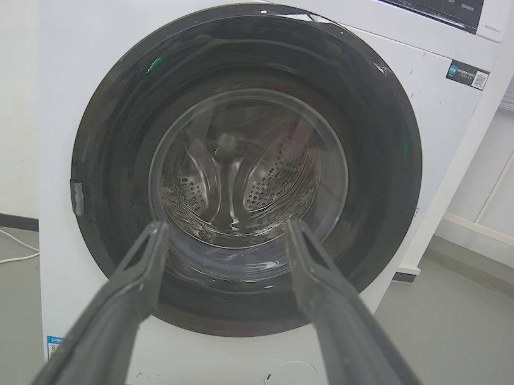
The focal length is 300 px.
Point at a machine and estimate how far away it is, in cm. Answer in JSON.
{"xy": [243, 116], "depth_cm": 43.6}
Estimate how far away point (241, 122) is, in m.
0.44
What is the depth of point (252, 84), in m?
0.39
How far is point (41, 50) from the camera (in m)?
0.36
